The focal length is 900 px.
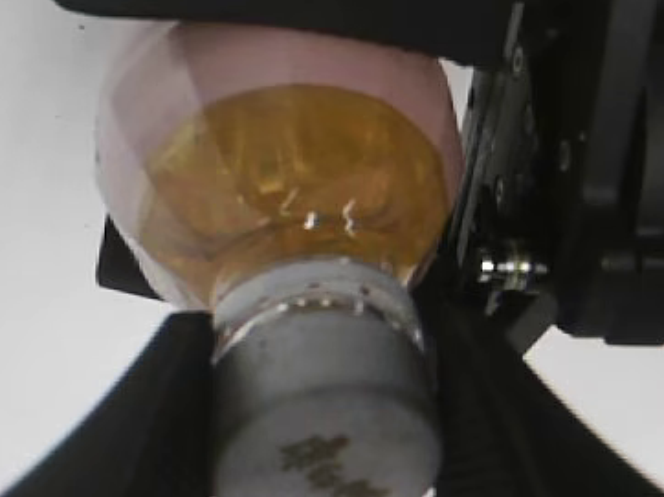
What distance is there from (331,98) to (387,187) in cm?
1.5

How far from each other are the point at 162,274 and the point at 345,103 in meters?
0.039

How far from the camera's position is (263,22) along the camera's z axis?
12.5cm

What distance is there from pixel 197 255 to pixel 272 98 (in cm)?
2.5

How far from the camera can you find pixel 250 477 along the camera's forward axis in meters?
0.101

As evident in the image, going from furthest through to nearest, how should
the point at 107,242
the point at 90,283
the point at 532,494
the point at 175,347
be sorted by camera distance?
the point at 90,283
the point at 107,242
the point at 175,347
the point at 532,494

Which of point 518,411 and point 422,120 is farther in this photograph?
point 422,120

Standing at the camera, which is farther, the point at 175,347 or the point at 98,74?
the point at 98,74

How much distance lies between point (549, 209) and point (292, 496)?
6.7 centimetres

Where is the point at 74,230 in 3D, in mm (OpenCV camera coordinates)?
(-100, -7, 351)

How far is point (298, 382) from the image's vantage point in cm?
9.8

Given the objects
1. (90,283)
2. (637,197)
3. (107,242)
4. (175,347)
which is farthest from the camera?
(90,283)

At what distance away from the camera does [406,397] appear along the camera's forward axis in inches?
3.91

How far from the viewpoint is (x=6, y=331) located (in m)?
0.376

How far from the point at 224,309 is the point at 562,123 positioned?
0.200ft

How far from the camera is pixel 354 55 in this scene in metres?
0.127

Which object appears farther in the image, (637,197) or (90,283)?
(90,283)

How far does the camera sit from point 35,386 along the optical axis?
39.9cm

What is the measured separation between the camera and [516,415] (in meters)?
0.092

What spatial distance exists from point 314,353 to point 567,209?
0.056 m

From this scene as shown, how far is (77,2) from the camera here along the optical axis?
127 millimetres

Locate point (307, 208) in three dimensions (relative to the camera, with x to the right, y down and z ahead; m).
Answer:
(-0.003, -0.006, 0.123)

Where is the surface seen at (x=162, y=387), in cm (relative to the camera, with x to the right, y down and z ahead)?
(-1.8, 1.5, 9.8)
